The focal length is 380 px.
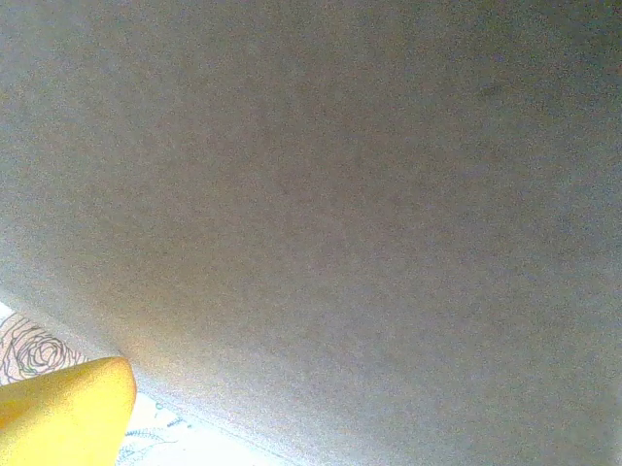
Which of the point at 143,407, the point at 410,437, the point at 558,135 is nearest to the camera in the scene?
the point at 558,135

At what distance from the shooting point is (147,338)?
7.9 cm

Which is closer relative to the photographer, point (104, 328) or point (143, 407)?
point (104, 328)

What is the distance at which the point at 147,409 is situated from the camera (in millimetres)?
170

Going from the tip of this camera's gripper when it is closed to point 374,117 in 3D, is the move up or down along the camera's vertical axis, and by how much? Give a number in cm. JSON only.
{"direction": "up", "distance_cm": 4.0}

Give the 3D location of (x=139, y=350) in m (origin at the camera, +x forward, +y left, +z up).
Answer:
(0.093, 0.043, -0.029)

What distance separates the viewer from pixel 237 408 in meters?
0.10

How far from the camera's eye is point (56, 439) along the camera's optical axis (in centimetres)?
6.9

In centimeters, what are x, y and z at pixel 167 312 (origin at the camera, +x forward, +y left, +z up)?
(6.0, 2.3, -1.3)

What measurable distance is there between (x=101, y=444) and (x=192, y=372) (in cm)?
2.4

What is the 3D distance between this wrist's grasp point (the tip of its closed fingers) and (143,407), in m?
0.12

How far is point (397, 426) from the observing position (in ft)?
0.19

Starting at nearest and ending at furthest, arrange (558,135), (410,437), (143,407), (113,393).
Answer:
1. (558,135)
2. (410,437)
3. (113,393)
4. (143,407)

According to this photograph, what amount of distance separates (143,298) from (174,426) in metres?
0.15

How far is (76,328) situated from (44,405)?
46 mm

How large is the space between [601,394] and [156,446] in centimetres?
19.2

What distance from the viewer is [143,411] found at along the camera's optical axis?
16.8 cm

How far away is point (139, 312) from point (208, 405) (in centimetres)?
6.3

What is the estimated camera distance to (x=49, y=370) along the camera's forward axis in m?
0.14

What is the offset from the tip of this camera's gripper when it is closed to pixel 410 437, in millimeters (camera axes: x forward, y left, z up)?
(-35, -13, 2)

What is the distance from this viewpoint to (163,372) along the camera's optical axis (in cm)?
10.2

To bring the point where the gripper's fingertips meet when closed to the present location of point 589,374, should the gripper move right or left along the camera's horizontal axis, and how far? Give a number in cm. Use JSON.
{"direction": "right", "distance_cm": 1.9}

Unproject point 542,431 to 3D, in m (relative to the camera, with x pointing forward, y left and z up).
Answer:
(0.039, -0.024, -0.020)

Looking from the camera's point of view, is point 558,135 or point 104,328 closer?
point 558,135

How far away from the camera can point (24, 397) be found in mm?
73
